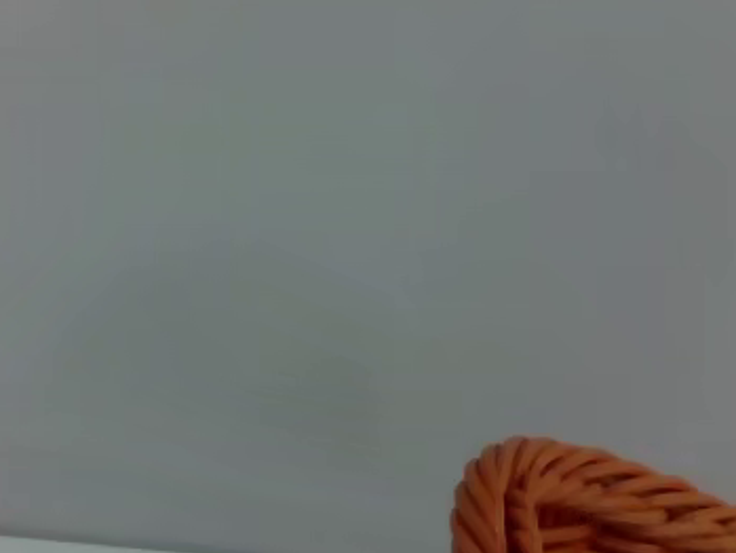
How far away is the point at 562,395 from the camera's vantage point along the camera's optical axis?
17.50 inches

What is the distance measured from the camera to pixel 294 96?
1.219 feet

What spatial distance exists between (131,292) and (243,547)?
0.130 meters

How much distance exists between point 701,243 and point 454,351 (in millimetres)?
83

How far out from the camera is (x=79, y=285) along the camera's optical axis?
1.317 feet

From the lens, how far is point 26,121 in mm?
365

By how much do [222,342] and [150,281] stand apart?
0.035m

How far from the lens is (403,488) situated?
0.469 m

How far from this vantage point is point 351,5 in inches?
14.11

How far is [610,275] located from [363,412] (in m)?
0.095

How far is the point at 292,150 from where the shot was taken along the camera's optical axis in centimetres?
38.2

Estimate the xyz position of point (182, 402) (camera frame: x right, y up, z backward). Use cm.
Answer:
(-6.3, -4.3, -43.6)

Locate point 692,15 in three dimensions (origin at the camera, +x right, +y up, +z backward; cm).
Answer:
(8.8, 7.1, -37.0)

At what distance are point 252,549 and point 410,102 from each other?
0.197 meters

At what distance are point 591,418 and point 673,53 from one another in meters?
0.137

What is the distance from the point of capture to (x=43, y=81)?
358 millimetres

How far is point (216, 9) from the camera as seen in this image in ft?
1.160

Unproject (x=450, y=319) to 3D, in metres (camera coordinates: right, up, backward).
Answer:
(0.027, -0.014, -0.422)
